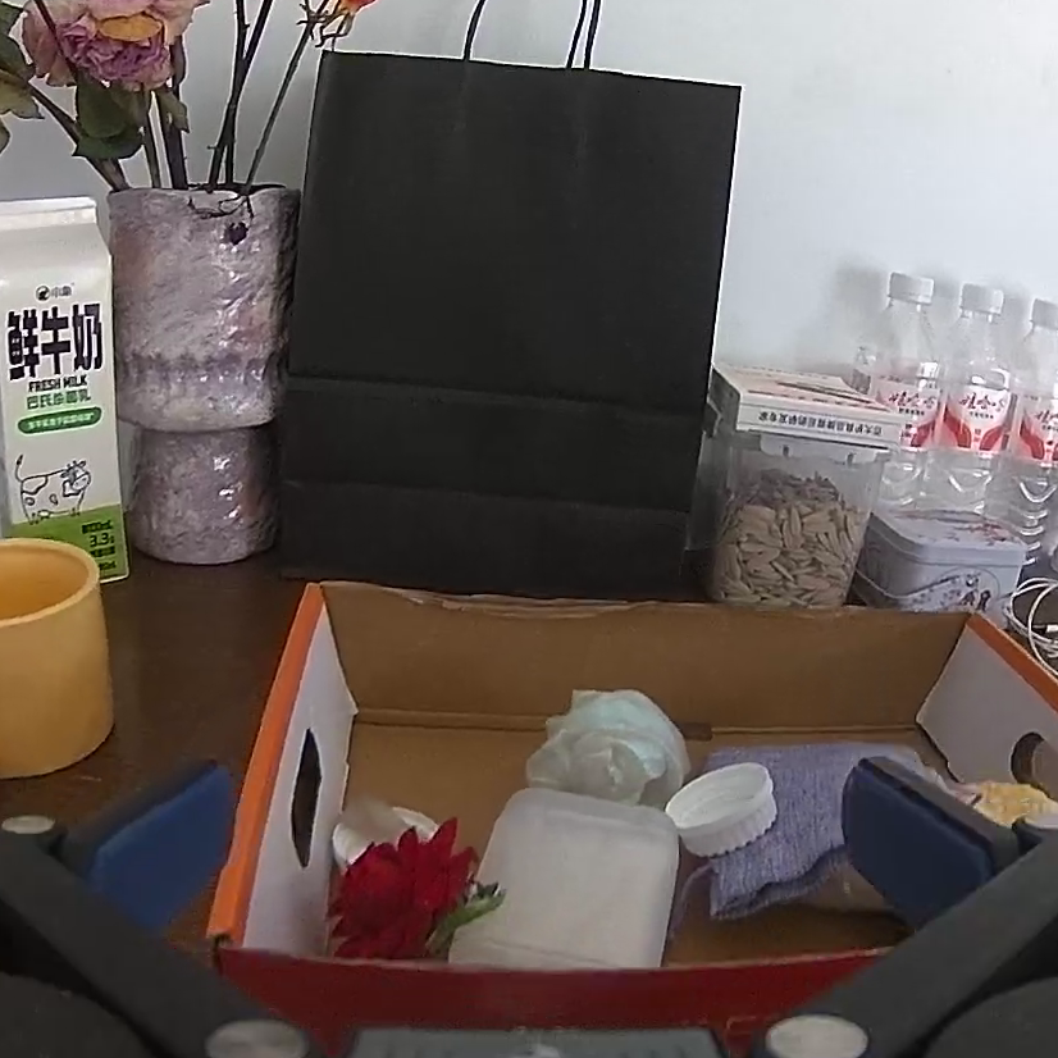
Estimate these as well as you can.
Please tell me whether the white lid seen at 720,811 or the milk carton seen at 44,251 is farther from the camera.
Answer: The milk carton, I'd say.
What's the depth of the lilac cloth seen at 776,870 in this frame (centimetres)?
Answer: Around 29.8 cm.
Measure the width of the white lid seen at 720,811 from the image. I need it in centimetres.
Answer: Maybe 3.7 cm.
